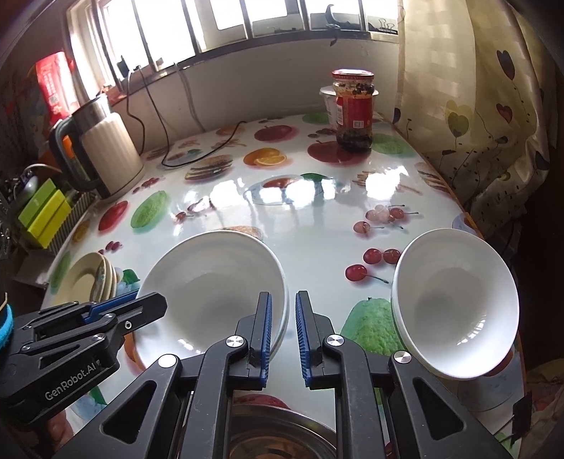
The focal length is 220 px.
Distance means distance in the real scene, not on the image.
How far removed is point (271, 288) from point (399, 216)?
0.583 feet

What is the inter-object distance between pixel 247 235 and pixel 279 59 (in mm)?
498

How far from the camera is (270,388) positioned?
137 mm

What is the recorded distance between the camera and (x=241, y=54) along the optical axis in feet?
1.329

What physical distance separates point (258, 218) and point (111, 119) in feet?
1.335

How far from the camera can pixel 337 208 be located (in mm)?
254

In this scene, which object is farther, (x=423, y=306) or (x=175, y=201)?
(x=175, y=201)

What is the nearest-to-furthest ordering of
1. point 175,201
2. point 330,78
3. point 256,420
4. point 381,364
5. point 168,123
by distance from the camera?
point 381,364 < point 256,420 < point 175,201 < point 330,78 < point 168,123

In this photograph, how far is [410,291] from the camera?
0.132m

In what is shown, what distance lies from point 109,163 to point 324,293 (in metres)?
0.480

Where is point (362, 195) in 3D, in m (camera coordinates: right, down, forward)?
(0.102, -0.043, 0.263)

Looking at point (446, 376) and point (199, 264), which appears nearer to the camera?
point (446, 376)

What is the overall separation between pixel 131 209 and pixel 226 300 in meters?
0.315

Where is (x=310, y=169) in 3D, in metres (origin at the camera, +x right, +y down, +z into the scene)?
(0.043, -0.089, 0.317)

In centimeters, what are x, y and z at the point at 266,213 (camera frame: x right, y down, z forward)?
(-1.9, -2.0, 26.8)

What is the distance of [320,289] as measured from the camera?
0.620ft

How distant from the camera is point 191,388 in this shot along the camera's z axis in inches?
2.28

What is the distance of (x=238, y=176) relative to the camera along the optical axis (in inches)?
13.28

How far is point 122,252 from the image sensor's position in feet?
0.882

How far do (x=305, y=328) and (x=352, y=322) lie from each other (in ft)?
0.317

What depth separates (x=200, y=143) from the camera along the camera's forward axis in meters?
0.487

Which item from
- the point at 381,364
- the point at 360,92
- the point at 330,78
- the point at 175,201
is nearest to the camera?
the point at 381,364

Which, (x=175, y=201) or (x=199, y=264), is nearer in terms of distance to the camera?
(x=199, y=264)
